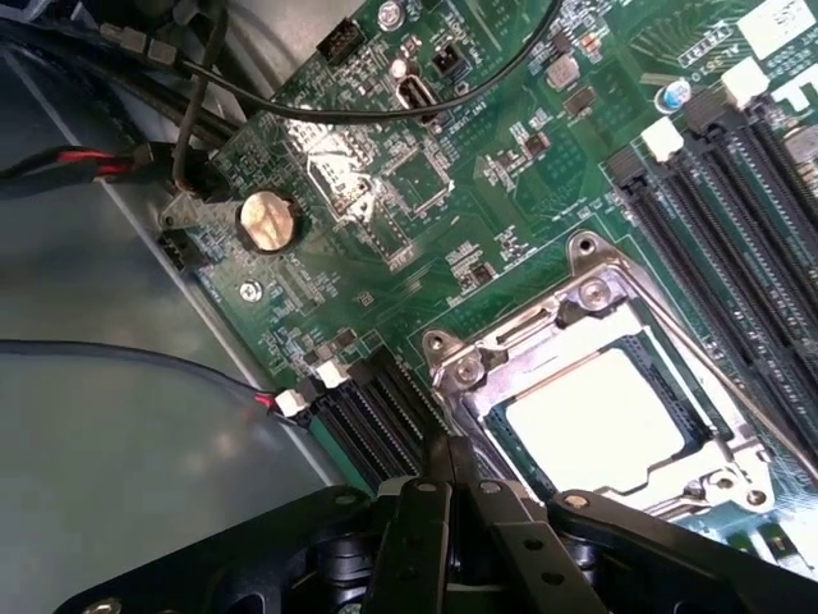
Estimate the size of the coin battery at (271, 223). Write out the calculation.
Actual size ≈ 2.1 cm
Endpoints: (250, 195), (288, 245)
Size in the image = √((288 - 250)² + (245 - 195)²) = 63 px
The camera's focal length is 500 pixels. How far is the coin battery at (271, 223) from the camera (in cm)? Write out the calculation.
Depth = focal length · actual size / size in the image = 500 · 2.1 / 63 = 16.7 cm
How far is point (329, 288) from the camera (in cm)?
17.5
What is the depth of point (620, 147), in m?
0.139
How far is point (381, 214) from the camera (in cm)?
16.3
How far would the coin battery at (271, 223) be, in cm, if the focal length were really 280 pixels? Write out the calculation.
Depth = focal length · actual size / size in the image = 280 · 2.1 / 63 = 9.3 cm
